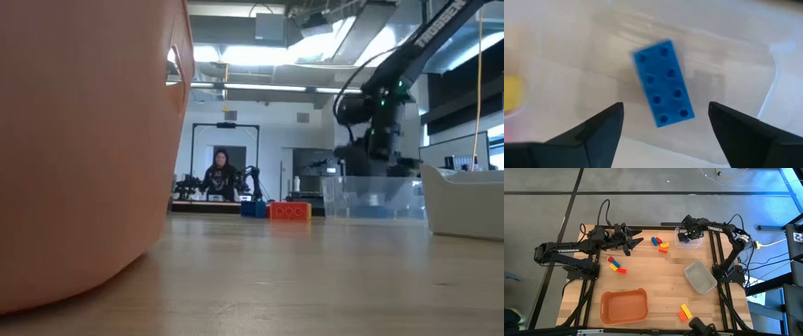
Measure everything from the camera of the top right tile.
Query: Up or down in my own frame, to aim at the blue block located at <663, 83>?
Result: up
